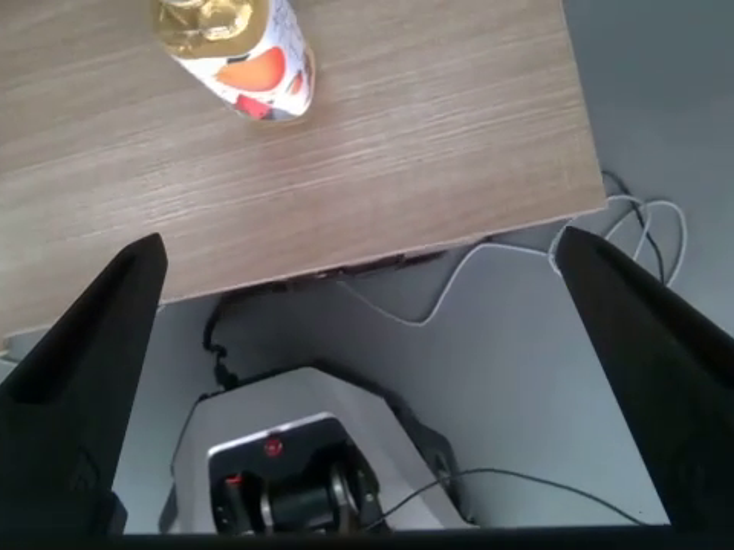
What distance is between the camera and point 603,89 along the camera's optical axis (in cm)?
104.9

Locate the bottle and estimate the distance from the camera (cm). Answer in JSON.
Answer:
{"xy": [237, 45], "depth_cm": 24.9}

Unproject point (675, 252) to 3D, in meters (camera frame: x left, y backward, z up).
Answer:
(-0.589, -1.015, 0.043)

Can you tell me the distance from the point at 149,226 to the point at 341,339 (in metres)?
0.715

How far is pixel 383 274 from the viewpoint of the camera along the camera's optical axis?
3.514 feet

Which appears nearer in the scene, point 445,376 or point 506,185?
point 506,185

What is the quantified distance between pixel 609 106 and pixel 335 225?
88.9cm

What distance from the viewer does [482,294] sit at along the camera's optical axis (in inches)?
41.23

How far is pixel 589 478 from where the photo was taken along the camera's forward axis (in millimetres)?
1019

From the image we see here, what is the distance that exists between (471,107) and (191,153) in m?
0.218

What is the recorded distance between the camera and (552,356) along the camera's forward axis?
103.1cm

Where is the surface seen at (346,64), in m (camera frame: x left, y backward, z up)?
(0.017, -0.381, 0.161)

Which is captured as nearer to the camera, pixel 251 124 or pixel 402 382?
pixel 251 124

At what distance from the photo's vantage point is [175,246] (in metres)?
0.384

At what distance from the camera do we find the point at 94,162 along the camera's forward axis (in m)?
0.391

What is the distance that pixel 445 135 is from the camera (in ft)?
1.236

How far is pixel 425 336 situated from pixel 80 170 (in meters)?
0.782
